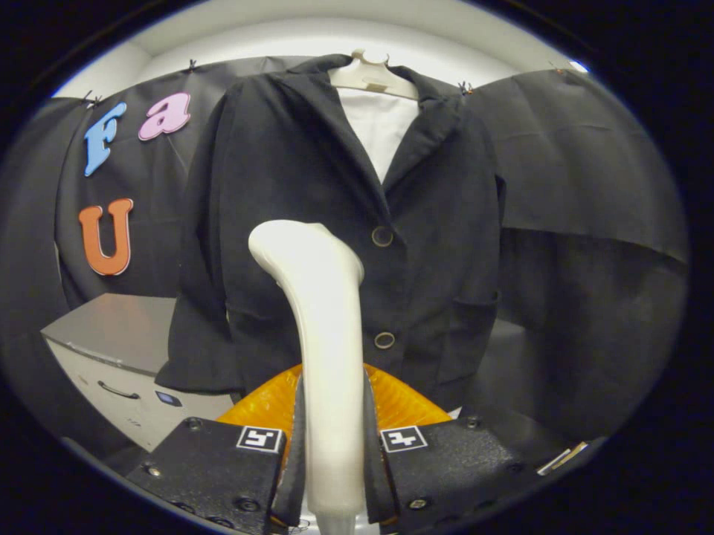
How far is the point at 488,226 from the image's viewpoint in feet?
0.93

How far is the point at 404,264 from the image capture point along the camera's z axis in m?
0.25

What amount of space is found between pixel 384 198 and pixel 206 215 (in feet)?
0.68

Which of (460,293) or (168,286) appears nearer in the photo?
(460,293)

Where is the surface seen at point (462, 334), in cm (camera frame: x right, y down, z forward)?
(14.3, 10.0, 28.6)

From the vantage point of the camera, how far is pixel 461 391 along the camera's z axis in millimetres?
305

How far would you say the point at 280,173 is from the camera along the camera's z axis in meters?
0.21

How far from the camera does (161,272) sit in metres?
0.56

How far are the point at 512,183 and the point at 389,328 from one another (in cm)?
74.4

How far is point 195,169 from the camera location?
9.17 inches

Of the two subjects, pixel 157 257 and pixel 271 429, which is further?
pixel 157 257

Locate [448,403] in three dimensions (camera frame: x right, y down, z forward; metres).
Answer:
(0.151, 0.245, 0.298)

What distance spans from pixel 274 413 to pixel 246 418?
13 mm

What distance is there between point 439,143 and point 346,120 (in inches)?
4.56

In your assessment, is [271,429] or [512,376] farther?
[512,376]

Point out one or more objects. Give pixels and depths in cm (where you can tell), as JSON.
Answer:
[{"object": "white shirt", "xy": [383, 126], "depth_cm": 23.9}, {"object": "garment steamer", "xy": [320, 312]}, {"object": "dark jacket", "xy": [301, 193], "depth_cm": 21.9}, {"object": "white hanger", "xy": [372, 74]}, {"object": "grey cabinet", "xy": [115, 349]}]

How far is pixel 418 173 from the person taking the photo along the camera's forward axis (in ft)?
0.81

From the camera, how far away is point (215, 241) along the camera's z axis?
0.24 m
